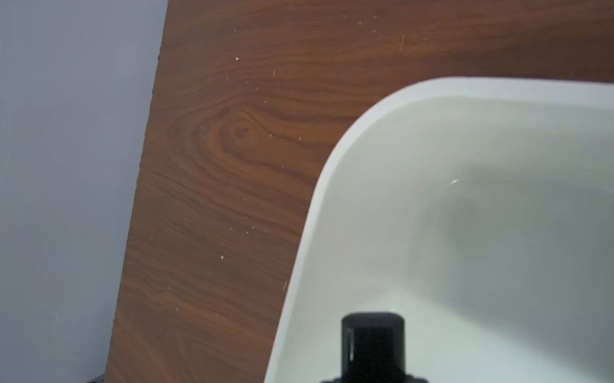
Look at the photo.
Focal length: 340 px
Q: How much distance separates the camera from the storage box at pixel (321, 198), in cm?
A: 14 cm.
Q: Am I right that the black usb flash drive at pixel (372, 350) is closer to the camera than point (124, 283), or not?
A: Yes.
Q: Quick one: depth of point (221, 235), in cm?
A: 30 cm.
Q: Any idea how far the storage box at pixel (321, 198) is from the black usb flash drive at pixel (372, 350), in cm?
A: 7 cm.
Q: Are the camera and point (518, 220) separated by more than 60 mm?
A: Yes.
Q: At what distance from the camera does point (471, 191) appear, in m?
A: 0.15 m.
